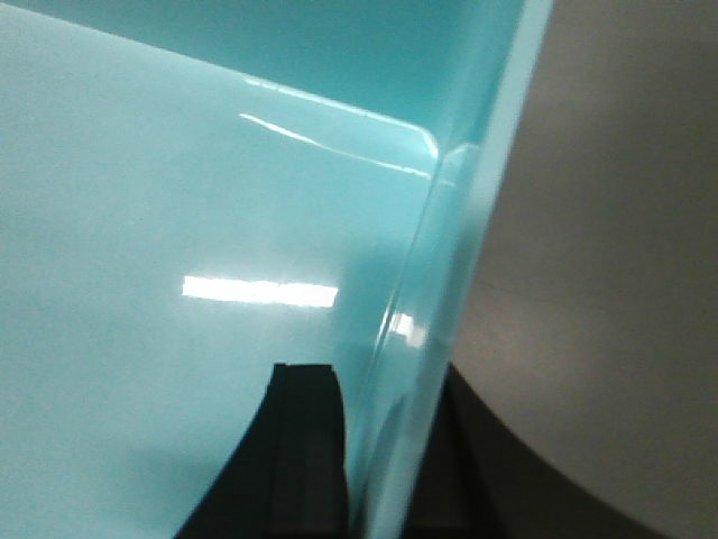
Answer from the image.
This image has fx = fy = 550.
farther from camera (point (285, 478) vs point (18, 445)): point (18, 445)
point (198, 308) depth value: 190 millimeters
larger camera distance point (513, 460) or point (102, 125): point (102, 125)
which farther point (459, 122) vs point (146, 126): point (146, 126)
